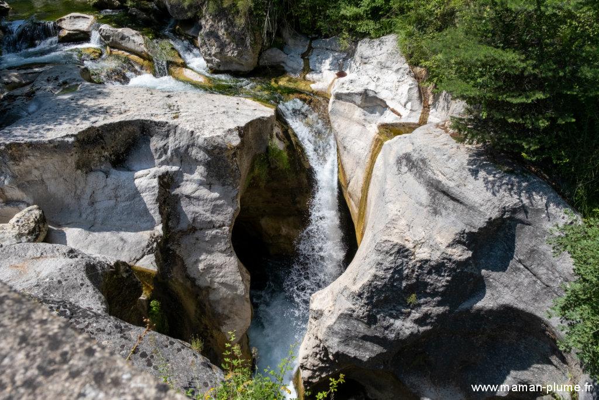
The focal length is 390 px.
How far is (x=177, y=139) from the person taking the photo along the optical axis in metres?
6.06

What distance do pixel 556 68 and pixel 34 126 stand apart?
22.8 feet

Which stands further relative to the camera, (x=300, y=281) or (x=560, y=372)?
(x=300, y=281)

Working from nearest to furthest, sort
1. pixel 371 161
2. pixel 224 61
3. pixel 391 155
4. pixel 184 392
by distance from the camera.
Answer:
pixel 184 392 → pixel 391 155 → pixel 371 161 → pixel 224 61

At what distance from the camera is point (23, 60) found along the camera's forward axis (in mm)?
9781

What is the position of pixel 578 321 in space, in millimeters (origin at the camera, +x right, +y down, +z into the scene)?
(2750, 1198, 3887)

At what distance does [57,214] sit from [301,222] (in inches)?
168

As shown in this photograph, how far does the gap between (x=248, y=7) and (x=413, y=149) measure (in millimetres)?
6600

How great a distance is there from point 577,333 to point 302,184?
507 centimetres

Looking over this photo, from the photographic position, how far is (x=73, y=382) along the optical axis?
53.1 inches

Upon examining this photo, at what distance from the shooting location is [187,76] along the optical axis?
9953mm

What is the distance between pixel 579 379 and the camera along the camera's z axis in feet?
13.5

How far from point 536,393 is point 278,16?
932cm

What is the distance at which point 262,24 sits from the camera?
989 centimetres

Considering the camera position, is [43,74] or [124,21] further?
[124,21]

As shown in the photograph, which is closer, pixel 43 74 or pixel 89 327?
pixel 89 327

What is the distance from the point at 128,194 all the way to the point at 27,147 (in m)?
1.48

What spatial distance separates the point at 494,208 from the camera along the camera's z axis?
13.9 ft

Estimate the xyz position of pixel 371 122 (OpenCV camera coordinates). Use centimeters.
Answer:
(136, -146, 743)

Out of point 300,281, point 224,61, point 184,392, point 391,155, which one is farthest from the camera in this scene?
point 224,61

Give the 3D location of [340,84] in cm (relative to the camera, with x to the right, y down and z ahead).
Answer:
(82, -234, 800)

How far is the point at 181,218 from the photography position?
6125 mm

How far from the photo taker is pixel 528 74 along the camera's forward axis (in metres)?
4.40
